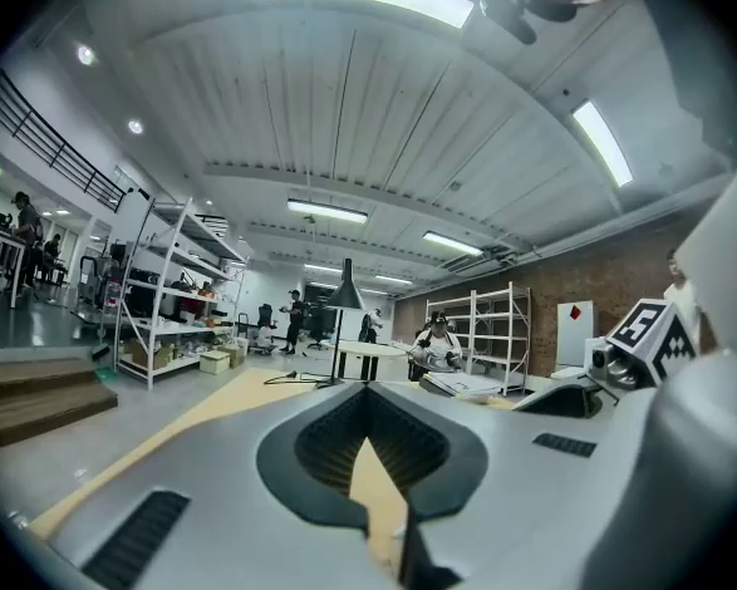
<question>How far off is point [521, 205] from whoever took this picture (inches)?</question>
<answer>It's 88.3in away.</answer>
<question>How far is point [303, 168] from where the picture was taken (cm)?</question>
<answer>Roughly 224.6cm from the viewpoint.</answer>
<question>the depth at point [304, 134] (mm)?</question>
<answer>The depth is 1700mm.</answer>
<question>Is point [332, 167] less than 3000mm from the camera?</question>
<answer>yes</answer>
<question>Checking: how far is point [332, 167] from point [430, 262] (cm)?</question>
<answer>That's roughly 351.0cm.</answer>
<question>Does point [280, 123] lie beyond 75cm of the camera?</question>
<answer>yes</answer>
